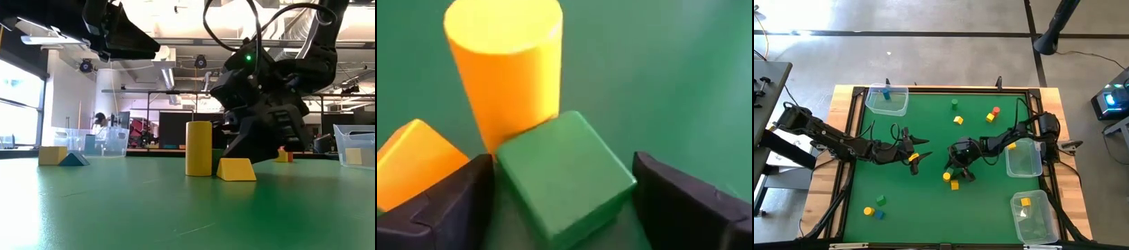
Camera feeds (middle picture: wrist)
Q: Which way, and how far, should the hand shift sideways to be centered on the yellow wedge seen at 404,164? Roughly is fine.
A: Left 5 cm
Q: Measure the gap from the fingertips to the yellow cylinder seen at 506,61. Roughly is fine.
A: 6 cm
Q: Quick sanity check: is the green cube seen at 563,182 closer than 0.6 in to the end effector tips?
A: No
